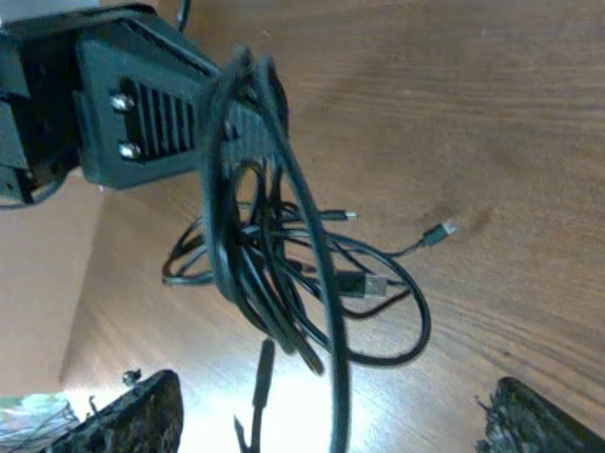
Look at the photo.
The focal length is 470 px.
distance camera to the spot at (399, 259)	36.8 centimeters
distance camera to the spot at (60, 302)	87.1 centimeters
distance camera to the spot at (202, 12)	71.7 centimeters
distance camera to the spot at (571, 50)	29.3 centimeters
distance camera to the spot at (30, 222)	81.2 centimeters
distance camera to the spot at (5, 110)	17.6 centimeters
